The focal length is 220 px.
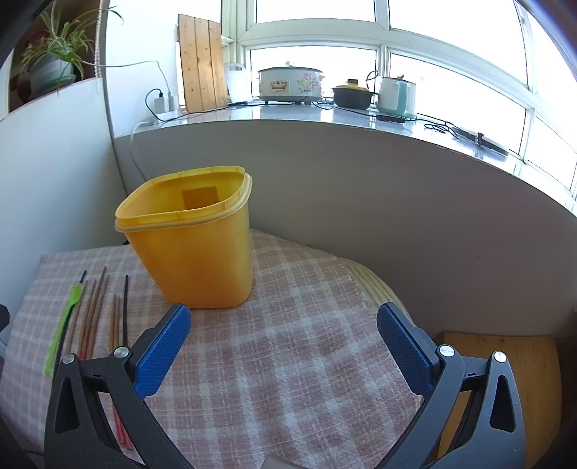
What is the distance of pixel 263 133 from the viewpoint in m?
0.326

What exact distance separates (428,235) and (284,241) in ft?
0.833

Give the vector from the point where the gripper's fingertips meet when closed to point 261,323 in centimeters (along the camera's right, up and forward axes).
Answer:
(-2.7, -5.9, 11.0)

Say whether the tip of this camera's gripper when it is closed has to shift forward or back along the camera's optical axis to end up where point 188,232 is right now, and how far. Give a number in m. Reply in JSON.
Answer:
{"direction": "forward", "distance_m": 0.044}

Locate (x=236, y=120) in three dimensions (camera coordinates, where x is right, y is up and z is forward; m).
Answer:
(-0.081, 0.199, 0.327)

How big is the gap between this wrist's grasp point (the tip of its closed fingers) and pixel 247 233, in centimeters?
11.7

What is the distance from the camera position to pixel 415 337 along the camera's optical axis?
2.77 inches

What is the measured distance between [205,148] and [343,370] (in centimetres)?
41.2

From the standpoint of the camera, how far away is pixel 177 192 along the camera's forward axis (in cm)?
26.0

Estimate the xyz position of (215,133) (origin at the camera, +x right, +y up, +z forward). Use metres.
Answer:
(-0.123, 0.188, 0.351)

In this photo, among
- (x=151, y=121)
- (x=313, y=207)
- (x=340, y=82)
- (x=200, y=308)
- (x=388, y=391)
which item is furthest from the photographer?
(x=340, y=82)

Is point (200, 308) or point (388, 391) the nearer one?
point (388, 391)

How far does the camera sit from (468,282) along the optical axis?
341 mm

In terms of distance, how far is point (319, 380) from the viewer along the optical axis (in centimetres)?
18.2

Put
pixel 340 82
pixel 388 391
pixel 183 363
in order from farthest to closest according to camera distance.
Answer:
pixel 340 82
pixel 183 363
pixel 388 391

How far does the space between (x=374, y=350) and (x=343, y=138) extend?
27.9 cm

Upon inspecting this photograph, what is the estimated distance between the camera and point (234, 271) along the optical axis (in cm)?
22.4

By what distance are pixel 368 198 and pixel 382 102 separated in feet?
1.971

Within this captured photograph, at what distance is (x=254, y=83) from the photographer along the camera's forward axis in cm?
94.9

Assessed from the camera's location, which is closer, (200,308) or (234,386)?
(234,386)

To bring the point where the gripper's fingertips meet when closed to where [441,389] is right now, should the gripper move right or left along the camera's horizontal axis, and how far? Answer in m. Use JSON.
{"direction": "right", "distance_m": 0.047}

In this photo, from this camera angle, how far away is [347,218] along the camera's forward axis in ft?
1.187

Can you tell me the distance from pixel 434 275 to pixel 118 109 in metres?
0.879

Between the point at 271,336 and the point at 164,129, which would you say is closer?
the point at 271,336

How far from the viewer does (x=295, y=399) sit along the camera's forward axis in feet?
0.550

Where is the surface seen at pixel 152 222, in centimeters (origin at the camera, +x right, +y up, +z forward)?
(-11.1, 1.4, 16.3)

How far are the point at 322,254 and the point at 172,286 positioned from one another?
0.714ft
